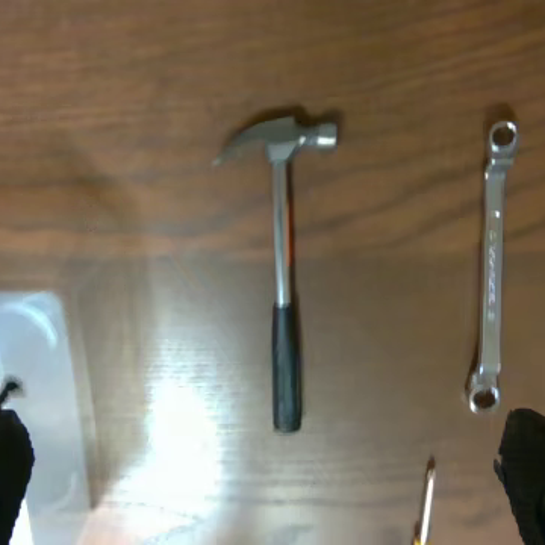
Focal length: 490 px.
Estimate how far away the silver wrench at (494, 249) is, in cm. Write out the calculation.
Physical span ≈ 16.7 cm
Opposite edges: (482, 411), (504, 121)
Span in the image = √((504 - 482)² + (411 - 121)²) = 291 px
Depth = focal length × physical span / span in the image = 490 × 16.7 / 291 = 28.1 cm
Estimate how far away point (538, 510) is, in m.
0.083
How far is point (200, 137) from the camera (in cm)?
27.3
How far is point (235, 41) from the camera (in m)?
0.261
